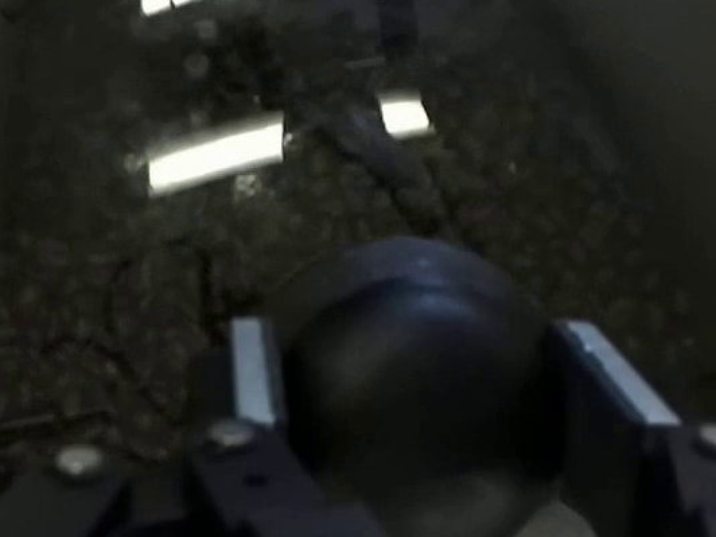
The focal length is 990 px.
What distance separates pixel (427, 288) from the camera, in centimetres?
It's about 16.4 cm away.
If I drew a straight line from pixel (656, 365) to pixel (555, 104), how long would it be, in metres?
Around 0.060 m.
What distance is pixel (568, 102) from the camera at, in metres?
Around 0.221 m.
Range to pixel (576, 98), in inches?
It's roughly 8.7 in from the lens.
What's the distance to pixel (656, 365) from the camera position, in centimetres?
Estimated at 22.1 cm.
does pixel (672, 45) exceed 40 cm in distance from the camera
no
